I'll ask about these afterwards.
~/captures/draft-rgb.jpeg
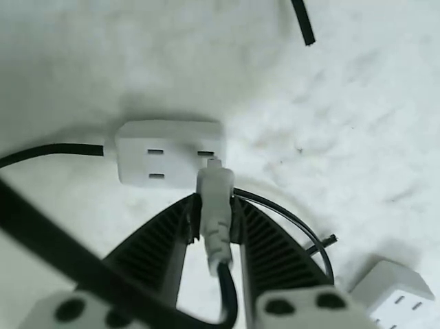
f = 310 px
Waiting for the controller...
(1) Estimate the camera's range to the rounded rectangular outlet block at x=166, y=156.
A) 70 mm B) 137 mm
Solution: B) 137 mm
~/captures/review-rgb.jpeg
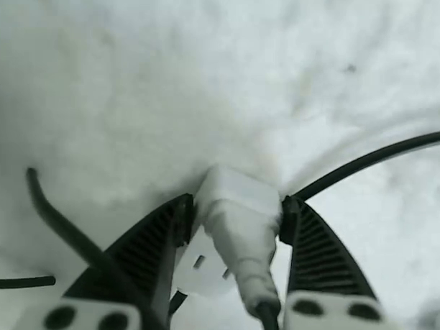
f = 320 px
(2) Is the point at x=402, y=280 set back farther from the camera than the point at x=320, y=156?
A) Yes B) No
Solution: A) Yes
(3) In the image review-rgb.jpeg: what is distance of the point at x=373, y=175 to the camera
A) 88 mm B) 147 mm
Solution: B) 147 mm
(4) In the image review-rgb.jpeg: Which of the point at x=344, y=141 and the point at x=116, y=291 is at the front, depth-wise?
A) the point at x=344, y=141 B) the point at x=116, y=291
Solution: B) the point at x=116, y=291
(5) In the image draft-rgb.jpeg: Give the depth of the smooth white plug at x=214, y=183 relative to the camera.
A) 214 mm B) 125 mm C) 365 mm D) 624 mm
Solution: B) 125 mm
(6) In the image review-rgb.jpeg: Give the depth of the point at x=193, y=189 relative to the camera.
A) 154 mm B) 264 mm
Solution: A) 154 mm
